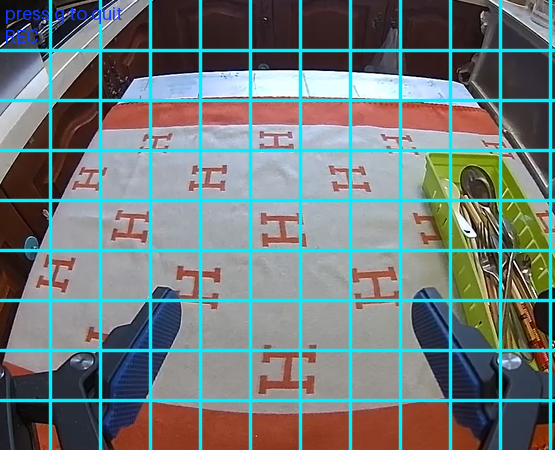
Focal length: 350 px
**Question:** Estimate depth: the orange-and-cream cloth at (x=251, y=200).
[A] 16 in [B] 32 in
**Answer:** [A] 16 in

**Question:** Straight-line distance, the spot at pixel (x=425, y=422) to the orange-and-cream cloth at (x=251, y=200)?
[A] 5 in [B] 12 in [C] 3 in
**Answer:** [B] 12 in

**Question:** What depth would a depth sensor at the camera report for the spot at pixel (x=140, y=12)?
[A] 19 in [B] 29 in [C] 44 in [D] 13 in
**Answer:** [B] 29 in

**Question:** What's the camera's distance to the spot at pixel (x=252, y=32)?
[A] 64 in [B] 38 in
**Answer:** [B] 38 in

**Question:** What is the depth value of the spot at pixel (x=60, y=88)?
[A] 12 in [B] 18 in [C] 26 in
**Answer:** [B] 18 in

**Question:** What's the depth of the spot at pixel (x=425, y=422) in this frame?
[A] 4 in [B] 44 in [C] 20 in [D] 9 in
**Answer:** [D] 9 in

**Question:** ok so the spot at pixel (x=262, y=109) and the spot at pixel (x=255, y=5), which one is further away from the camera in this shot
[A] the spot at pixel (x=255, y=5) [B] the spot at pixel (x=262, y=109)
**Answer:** [A] the spot at pixel (x=255, y=5)

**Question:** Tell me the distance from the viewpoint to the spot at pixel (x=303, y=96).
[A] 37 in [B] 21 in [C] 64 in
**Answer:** [B] 21 in

